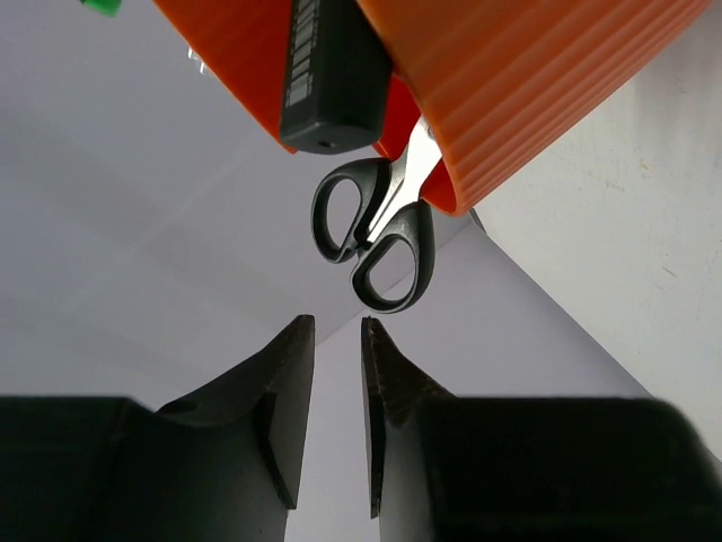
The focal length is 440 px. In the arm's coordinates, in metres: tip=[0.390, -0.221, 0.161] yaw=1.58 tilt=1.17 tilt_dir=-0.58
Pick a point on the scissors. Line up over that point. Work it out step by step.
Scissors: at (392, 213)
Spot straight below the gripper: (717, 44)
Gap right in the image ≈ -0.016 m
Gap up in the image ≈ -0.023 m
Image right, in the arm's axes = (cos(yaw), sin(yaw)) = (cos(1.58), sin(1.58)) = (-0.009, 1.000)
Image up, in the arm's axes = (-sin(yaw), cos(yaw)) = (-1.000, -0.009)
Move = gap right * image right + gap up * image up = -0.016 * (-0.009, 1.000) + (-0.023) * (-1.000, -0.009) = (0.023, -0.016) m
New position = tip + move = (0.390, -0.221) + (0.023, -0.016) = (0.413, -0.237) m
Distance to move = sqrt(0.023^2 + (-0.016)^2) = 0.028 m
Lined up before moving (within 0.02 m)? 0.028 >= 0.02, so no
